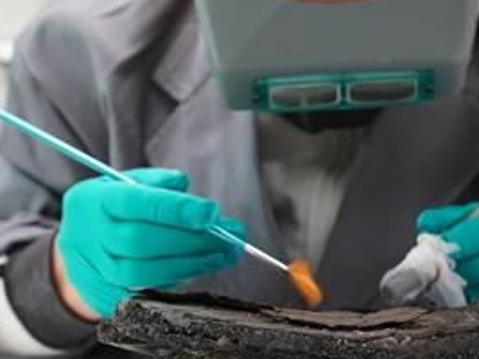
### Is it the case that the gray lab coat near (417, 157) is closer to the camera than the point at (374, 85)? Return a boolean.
False

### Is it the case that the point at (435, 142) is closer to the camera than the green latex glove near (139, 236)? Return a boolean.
False

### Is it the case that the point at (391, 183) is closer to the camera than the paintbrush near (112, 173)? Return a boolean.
False

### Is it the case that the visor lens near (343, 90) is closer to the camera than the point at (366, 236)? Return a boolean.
True

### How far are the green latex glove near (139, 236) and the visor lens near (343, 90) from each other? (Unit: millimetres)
124 millimetres.

